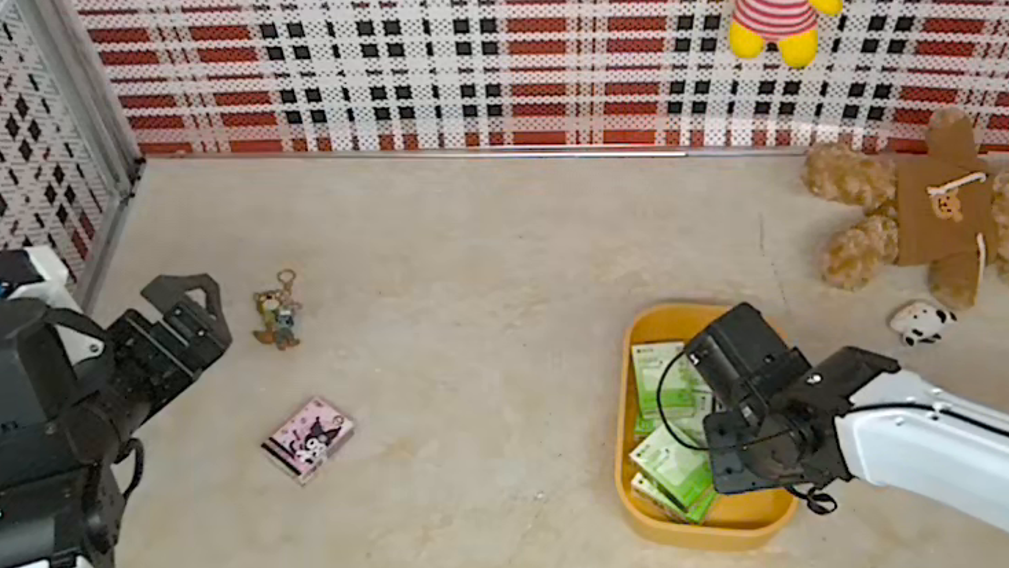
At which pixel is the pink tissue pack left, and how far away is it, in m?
(315, 432), 0.971 m
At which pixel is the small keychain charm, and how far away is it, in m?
(279, 323), 1.070 m
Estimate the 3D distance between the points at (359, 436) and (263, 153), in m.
0.452
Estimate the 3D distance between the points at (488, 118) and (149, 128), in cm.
42.3
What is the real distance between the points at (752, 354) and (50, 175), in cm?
82.9
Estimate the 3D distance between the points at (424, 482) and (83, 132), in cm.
60.8
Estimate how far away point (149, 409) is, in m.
0.679
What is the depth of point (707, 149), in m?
1.285
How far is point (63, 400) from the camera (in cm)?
58.3
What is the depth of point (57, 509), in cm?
52.6
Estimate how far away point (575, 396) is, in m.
1.021
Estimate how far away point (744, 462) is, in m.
0.810
